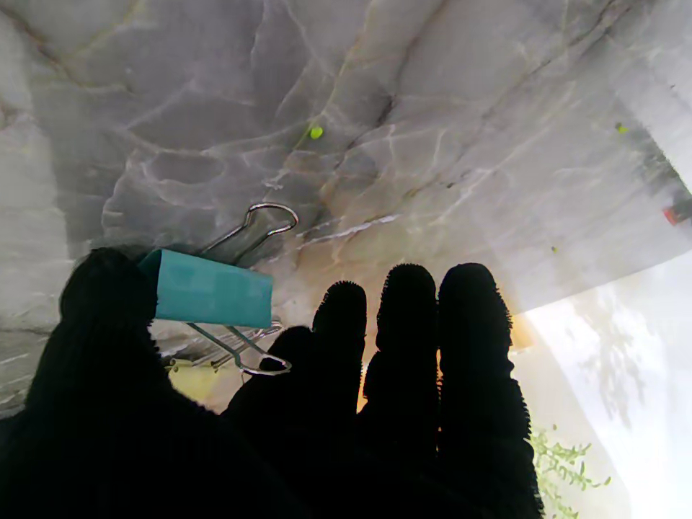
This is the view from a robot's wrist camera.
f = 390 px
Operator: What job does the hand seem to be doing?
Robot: Picking up or holding a binder clip
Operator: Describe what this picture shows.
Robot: A dark, silhouetted robotic or gloved hand is next to a binder clip over a grey marbled surface, with a bright white area and some green leaves at the lower right.
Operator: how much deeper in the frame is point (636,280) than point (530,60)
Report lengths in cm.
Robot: 45.3 centimeters
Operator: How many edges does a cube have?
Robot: Twelve edges
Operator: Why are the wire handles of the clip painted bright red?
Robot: The clip's wire handles aren't red; they are plain silver metal.
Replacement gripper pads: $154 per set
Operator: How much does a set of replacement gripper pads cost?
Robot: A set of replacement gripper pads costs $154.
